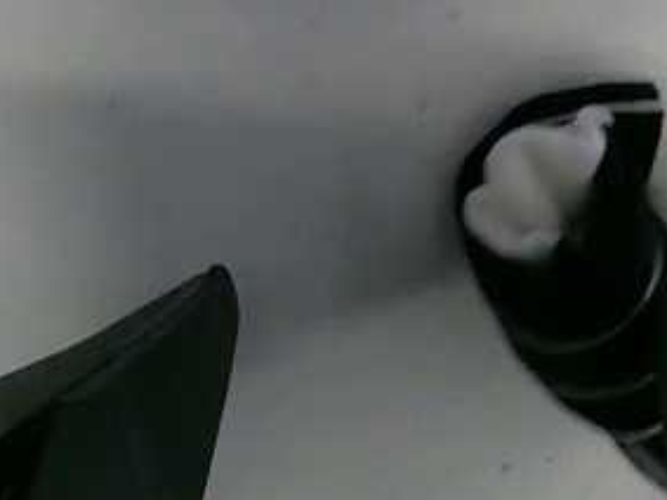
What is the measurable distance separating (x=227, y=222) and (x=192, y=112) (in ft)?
0.07

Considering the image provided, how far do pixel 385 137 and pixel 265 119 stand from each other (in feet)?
0.07

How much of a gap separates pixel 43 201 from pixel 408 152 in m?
0.06

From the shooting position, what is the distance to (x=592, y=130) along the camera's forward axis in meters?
0.16

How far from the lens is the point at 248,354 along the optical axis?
179 mm

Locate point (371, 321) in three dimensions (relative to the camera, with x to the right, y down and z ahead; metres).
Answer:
(0.008, 0.014, 0.184)

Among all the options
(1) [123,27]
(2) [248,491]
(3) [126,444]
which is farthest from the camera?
(2) [248,491]

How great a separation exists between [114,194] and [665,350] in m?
0.09

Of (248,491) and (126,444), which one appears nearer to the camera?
(126,444)

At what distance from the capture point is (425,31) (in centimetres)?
16.0

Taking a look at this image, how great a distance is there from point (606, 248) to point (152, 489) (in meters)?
0.08

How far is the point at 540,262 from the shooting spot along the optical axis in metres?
0.16

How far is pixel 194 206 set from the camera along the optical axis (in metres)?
0.16

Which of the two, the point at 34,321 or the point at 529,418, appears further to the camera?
the point at 529,418

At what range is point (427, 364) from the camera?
19.3 cm

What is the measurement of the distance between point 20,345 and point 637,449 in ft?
0.37

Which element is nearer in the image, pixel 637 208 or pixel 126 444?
pixel 126 444

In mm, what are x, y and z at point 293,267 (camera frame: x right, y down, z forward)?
(-7, 3, 174)

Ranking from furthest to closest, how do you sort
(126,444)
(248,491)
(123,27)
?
(248,491) → (123,27) → (126,444)

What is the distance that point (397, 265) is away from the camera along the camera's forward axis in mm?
180

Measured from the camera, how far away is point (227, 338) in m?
0.15

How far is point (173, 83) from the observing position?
6.00 inches

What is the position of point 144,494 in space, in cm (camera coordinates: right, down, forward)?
(-2.2, 2.9, 11.8)
